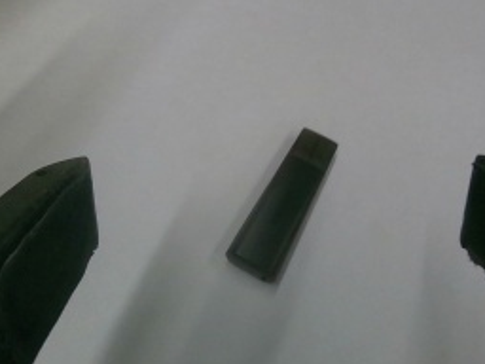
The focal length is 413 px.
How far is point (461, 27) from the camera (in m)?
0.229
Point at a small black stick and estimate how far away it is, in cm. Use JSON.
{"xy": [284, 205], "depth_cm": 14.9}
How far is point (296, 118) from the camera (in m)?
0.181
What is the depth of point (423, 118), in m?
0.190
